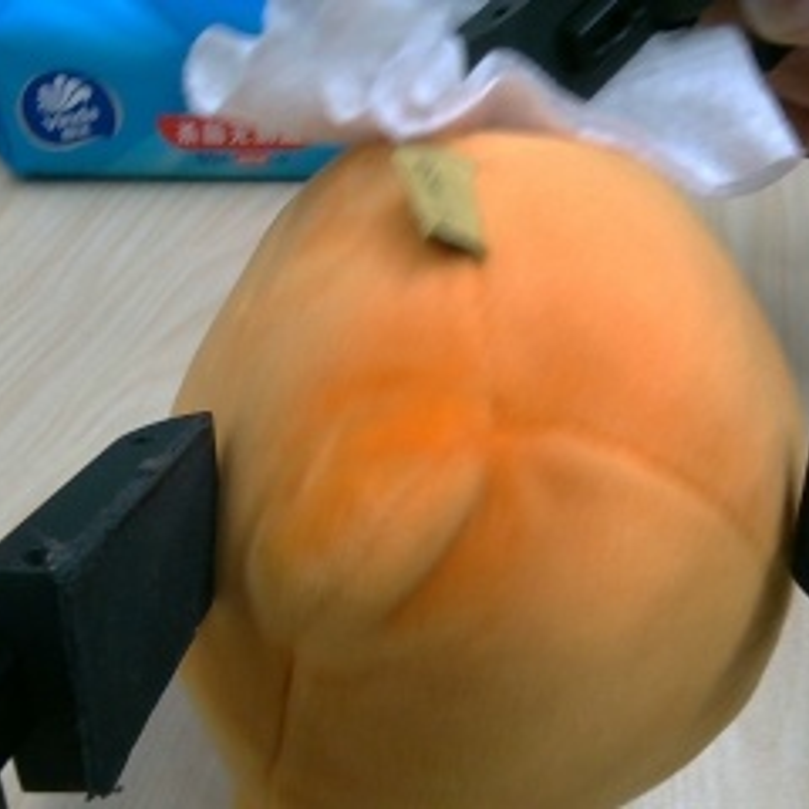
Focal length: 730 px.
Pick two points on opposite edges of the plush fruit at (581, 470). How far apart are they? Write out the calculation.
Actual size ~ 7.5 cm
Opposite edges: (220, 470), (800, 470)
Apparent size = 800 - 220 = 580 px
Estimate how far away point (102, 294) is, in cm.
24.9
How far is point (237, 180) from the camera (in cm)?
30.4
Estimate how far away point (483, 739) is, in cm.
7.7
